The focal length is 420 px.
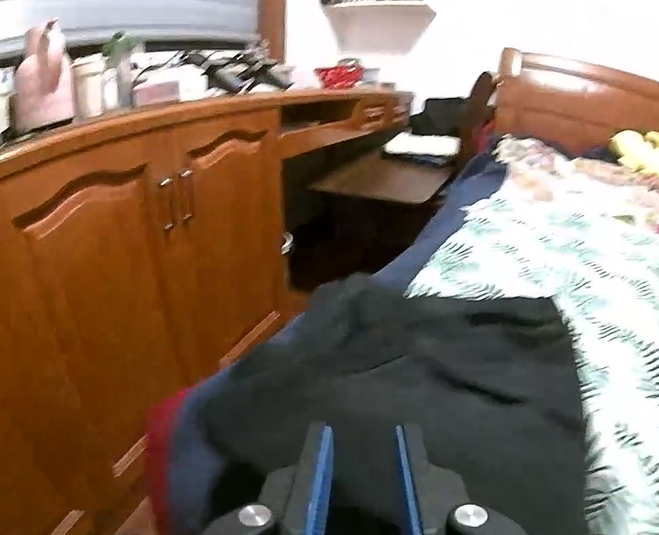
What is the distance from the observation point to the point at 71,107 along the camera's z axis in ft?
2.417

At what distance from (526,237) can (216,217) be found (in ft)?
2.060

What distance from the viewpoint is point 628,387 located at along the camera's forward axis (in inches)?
12.90

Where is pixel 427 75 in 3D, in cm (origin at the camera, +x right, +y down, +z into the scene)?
(47.5, -100.7, 195.8)

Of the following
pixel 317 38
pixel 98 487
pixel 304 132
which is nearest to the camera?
pixel 98 487

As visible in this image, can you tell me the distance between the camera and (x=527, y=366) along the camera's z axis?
0.292 meters

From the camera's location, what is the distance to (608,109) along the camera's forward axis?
1.528m

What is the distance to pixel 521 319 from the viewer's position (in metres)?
0.349

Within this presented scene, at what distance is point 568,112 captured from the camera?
1.616 meters

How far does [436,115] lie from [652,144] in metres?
1.015

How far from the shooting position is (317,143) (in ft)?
4.125

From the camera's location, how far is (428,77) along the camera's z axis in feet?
6.427

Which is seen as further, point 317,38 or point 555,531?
point 317,38

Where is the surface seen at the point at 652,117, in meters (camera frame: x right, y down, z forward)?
(1.456, -0.773, 1.431)

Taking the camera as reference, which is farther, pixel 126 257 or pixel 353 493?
pixel 126 257

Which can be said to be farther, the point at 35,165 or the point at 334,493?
the point at 35,165

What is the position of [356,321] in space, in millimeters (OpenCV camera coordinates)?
(20, 40, 307)

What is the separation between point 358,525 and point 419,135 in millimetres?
1758

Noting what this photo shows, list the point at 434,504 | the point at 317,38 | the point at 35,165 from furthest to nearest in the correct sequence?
the point at 317,38, the point at 35,165, the point at 434,504

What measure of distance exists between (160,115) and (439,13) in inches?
68.25

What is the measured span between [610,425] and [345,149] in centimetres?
148.5

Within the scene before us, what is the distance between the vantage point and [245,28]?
4.838 feet

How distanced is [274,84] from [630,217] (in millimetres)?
1121
